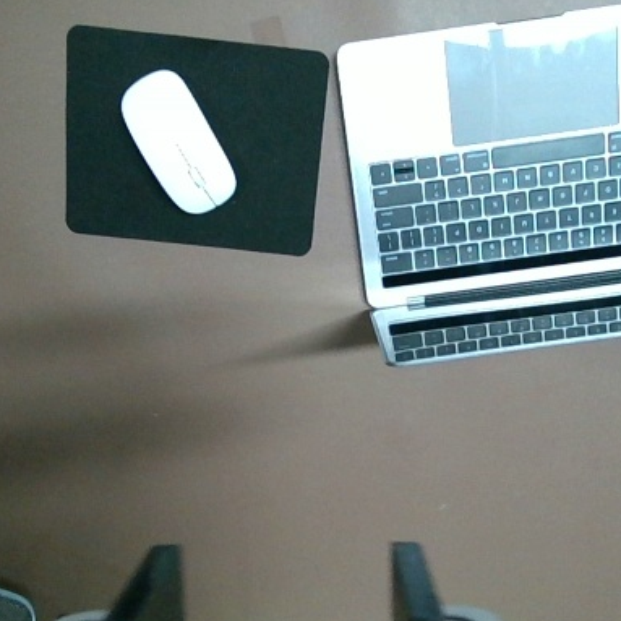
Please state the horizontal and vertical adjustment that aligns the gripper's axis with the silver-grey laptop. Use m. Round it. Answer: right: 0.18 / up: 0.18
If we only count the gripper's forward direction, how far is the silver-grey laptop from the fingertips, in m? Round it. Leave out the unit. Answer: 0.36
